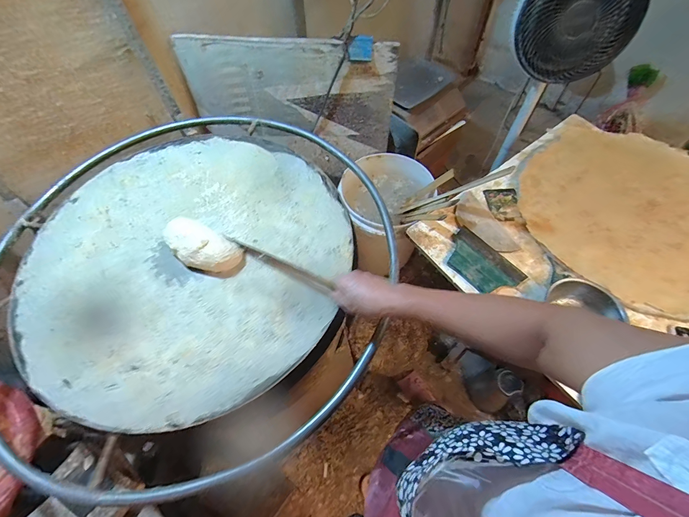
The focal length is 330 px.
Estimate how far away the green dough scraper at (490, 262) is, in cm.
82.0
